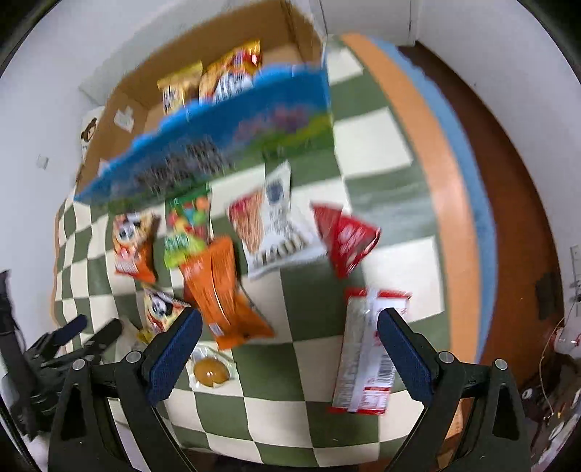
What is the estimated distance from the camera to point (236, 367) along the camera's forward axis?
23.0cm

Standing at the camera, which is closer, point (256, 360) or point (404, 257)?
point (404, 257)

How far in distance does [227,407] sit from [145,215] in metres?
0.283

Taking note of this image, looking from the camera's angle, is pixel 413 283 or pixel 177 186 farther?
pixel 177 186

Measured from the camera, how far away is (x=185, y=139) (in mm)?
173

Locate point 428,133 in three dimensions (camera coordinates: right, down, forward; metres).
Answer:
(0.150, -0.121, 0.186)

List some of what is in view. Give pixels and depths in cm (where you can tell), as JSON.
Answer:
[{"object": "yellow packet", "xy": [178, 87], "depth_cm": 25.4}, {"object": "wooden floor", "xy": [508, 188]}, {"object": "white pretzel bag", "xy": [276, 221], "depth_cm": 20.2}, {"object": "orange panda bag", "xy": [131, 239], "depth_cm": 24.9}, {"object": "long red-and-white packet", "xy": [367, 349], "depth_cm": 18.5}, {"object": "jelly cup", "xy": [211, 370], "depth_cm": 22.6}]

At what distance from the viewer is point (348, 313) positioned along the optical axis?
7.71 inches

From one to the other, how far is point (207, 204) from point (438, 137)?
10.98 inches

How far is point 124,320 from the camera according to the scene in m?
0.278

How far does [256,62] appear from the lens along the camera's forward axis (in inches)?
9.72

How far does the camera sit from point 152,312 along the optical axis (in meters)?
0.249

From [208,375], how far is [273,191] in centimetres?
22.2

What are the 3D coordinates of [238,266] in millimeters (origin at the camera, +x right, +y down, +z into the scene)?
(-54, 22, 236)

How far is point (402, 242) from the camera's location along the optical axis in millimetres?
191

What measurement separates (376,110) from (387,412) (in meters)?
0.342

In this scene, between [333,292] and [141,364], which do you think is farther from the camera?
[333,292]

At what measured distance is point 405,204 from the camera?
0.192m
